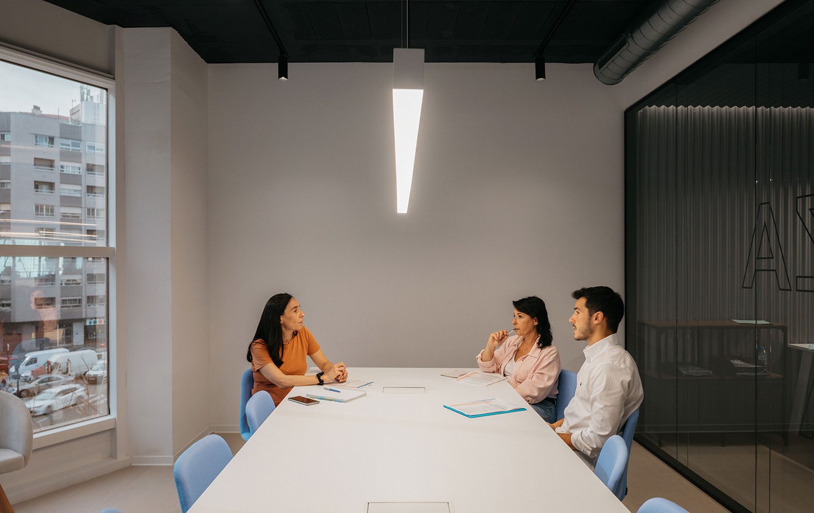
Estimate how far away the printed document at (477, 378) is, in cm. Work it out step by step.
Edges: (455, 381), (506, 377)
Real size ≈ 33.3 cm
Size in the image = √((506 - 455)² + (381 - 377)²) = 51 px
Focal length ≈ 540 px
Distance = focal length · real size / size in the image = 540 · 33.3 / 51 = 352.6 cm
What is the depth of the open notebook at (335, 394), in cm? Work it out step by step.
Edges: (306, 390), (365, 396)
Real size ≈ 33.5 cm
Size in the image = √((365 - 306)² + (396 - 390)²) = 59 px
Distance = focal length · real size / size in the image = 540 · 33.5 / 59 = 306.6 cm
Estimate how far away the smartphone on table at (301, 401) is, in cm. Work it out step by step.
Edges: (289, 397), (316, 404)
Real size ≈ 14.8 cm
Size in the image = √((316 - 289)² + (404 - 397)²) = 28 px
Distance = focal length · real size / size in the image = 540 · 14.8 / 28 = 285.4 cm
